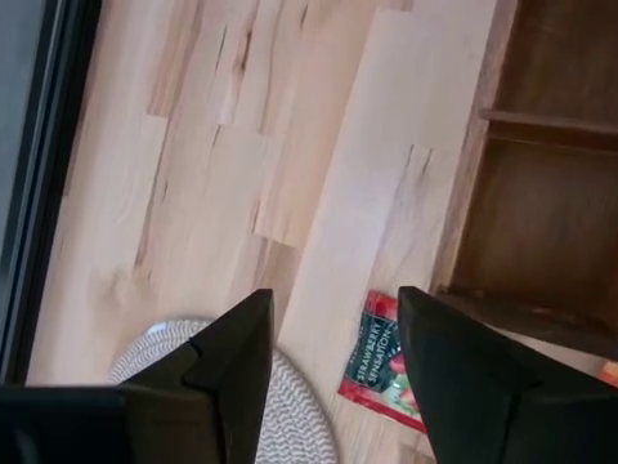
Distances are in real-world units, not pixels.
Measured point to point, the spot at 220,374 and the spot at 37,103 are 36.5cm apart.
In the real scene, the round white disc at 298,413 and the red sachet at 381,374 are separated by 6.0cm, point to point.
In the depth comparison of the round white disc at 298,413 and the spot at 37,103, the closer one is the round white disc at 298,413.
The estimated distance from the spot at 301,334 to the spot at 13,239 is 27.4cm.
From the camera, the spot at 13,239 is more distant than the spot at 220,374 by 29.0cm.
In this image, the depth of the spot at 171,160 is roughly 30.1cm.
